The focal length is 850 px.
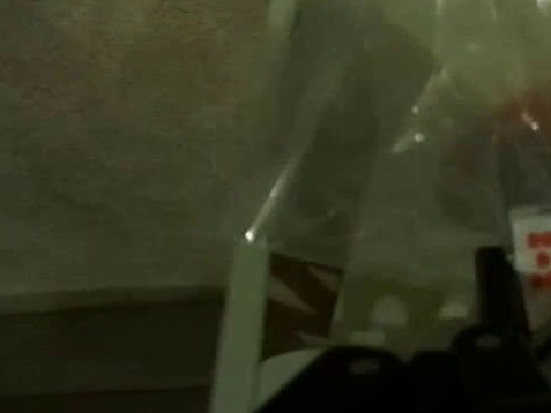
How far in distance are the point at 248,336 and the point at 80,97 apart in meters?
1.295

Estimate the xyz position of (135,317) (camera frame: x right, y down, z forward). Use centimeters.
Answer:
(-28.1, 23.2, 185.6)

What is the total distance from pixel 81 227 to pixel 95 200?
8.5cm

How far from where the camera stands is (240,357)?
0.849 ft

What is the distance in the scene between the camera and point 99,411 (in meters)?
1.730

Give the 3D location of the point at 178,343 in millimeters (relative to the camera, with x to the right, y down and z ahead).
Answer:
(-189, 278, 1791)

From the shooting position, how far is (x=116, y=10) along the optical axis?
1371 mm

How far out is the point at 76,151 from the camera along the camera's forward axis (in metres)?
1.594

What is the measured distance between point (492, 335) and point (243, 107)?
137.1 centimetres

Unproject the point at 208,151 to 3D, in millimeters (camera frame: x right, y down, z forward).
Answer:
(-114, -98, 1562)

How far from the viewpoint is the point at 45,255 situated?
70.92 inches

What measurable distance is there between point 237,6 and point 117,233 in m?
0.591

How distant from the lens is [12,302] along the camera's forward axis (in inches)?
75.67

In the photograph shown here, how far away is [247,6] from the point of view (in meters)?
1.338

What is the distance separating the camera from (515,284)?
146 millimetres

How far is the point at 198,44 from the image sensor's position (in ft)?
4.586
